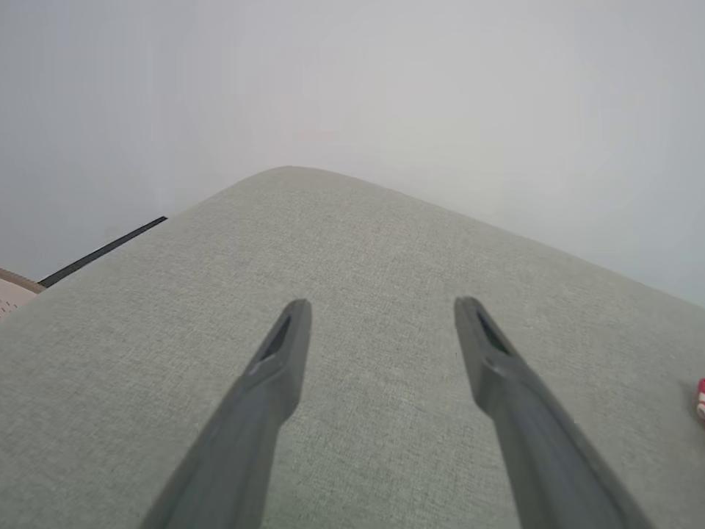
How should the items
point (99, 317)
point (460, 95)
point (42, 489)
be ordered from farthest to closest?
1. point (460, 95)
2. point (99, 317)
3. point (42, 489)

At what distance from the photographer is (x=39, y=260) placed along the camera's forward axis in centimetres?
72.3

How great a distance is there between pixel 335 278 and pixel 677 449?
254 millimetres

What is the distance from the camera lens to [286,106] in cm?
63.9

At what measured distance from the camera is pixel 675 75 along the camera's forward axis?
1.367ft

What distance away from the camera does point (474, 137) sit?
1.808 ft

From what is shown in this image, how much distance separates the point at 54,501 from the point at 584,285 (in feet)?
1.27

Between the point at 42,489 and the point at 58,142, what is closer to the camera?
the point at 42,489

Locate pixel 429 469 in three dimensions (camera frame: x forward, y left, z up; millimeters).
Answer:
(185, -39, -106)

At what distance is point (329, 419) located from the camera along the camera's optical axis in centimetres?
19.9

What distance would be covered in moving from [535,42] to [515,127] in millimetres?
115

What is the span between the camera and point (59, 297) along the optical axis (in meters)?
0.25

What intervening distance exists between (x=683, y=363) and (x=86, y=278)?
0.45 meters

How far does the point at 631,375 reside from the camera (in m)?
0.24

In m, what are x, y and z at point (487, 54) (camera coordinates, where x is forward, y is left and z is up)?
(0.486, -0.190, 0.298)

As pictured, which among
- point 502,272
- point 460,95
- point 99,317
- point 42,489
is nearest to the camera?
point 42,489

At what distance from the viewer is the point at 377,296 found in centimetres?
28.0

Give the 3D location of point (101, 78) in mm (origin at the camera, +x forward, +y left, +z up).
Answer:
(648, 441, 328)

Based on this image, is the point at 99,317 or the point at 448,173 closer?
the point at 99,317

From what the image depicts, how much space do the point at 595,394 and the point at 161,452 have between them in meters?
0.26

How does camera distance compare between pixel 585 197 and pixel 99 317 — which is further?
pixel 585 197

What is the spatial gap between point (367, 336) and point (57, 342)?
181 mm

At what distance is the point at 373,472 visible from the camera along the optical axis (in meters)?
0.18
